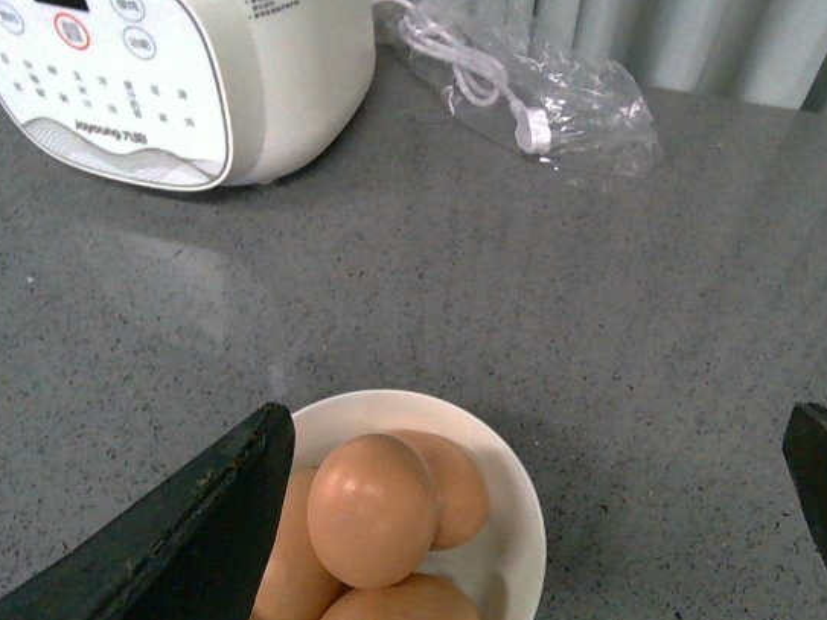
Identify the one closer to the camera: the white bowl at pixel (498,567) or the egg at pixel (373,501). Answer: egg
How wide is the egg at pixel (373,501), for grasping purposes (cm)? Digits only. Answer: 4.1
